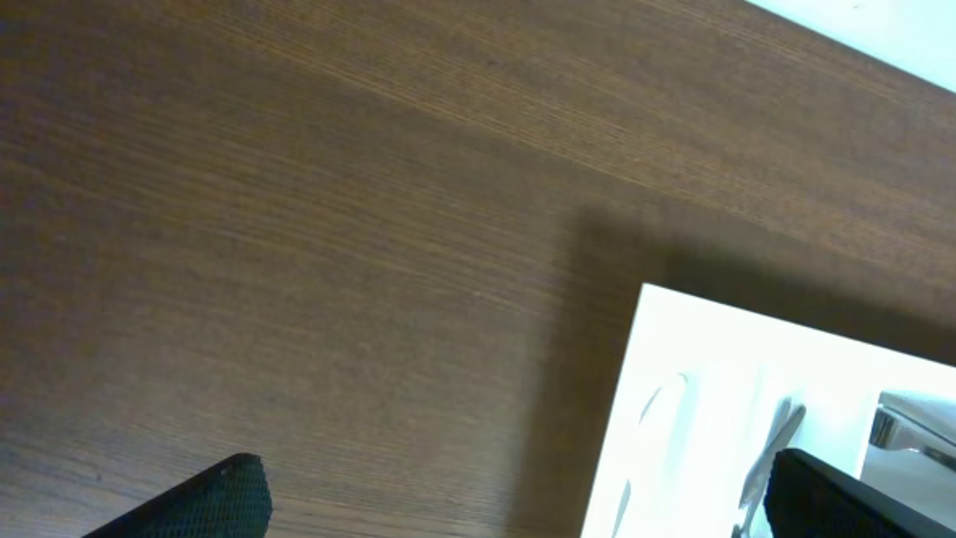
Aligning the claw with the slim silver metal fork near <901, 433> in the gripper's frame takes 28.7 cm to the right and 19.7 cm down.
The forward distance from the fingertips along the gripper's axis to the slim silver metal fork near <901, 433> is 23.9 cm.
